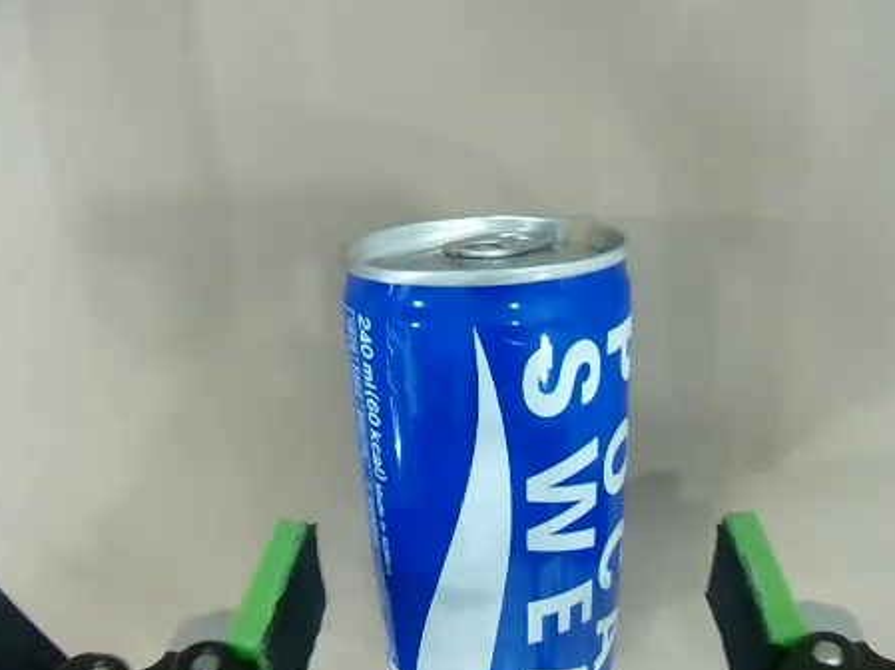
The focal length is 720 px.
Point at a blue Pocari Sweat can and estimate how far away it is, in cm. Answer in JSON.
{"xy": [497, 497], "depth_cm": 11.5}
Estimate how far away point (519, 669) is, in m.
0.127
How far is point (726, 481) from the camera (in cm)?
15.7
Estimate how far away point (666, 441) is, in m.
0.156
